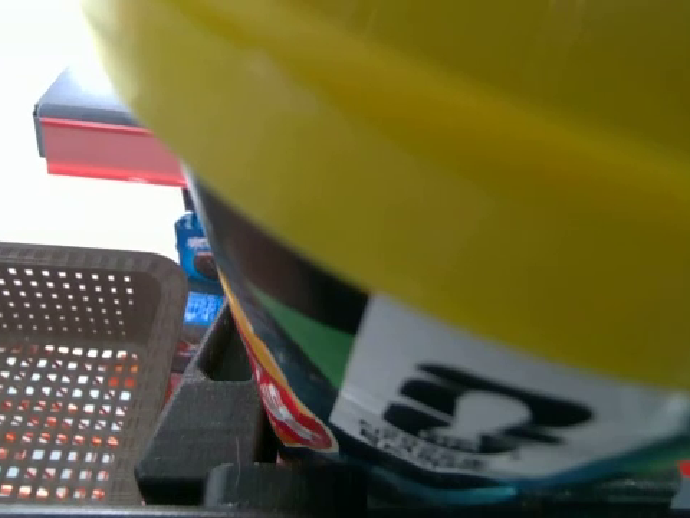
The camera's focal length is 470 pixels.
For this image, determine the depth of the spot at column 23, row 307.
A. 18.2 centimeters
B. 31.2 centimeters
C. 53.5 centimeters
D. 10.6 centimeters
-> B. 31.2 centimeters
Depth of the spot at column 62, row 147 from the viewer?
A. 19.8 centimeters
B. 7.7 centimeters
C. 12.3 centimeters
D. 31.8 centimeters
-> D. 31.8 centimeters
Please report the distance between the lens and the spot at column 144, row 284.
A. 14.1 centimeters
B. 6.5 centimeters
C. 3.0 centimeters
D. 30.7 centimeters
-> D. 30.7 centimeters
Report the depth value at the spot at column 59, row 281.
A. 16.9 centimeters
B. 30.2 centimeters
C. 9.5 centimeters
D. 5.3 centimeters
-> B. 30.2 centimeters
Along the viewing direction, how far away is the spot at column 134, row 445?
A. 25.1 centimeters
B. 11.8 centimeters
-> A. 25.1 centimeters
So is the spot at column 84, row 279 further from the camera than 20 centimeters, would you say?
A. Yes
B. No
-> A. Yes
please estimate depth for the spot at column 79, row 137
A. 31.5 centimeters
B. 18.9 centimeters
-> A. 31.5 centimeters
